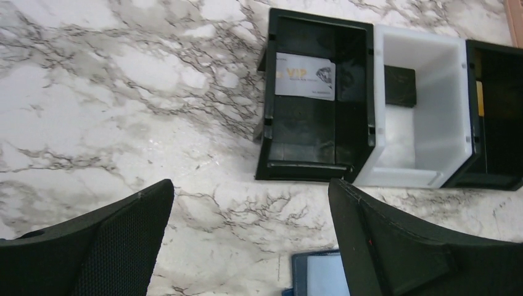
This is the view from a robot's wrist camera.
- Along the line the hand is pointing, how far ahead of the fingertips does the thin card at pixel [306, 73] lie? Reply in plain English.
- In the pointing direction, the distance still to close between the jaws and the thin card at pixel [306, 73] is 22.6 centimeters.
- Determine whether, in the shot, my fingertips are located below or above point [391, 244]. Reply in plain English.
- The fingertips appear above point [391, 244] in the shot.
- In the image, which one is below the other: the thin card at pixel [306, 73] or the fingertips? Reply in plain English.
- In the image, the fingertips are below the thin card at pixel [306, 73].
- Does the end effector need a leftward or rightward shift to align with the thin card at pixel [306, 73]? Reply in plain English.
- The side of the gripper that the thin card at pixel [306, 73] is on is the right.
